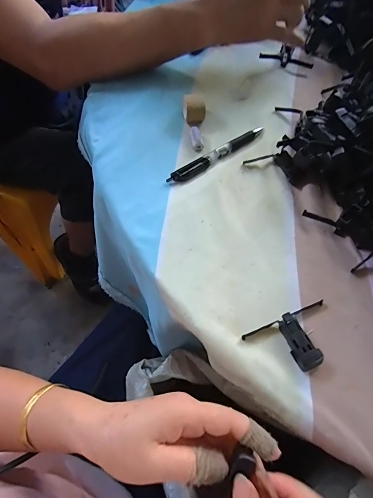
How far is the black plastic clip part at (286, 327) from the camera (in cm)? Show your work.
Opposite edges: (241, 338), (323, 300)
Physical span across the view ~ 7.8 cm
Apparent span = sqrt((323 - 241)**2 + (338 - 300)**2) = 90 px
Focal length ~ 320 px
Depth = focal length * physical span / apparent span = 320 * 7.8 / 90 = 27.7 cm
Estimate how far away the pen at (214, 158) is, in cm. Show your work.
Opposite edges: (166, 182), (263, 130)
Physical span across the view ~ 13.2 cm
Apparent span = sqrt((263 - 166)**2 + (182 - 130)**2) = 110 px
Depth = focal length * physical span / apparent span = 320 * 13.2 / 110 = 38.4 cm
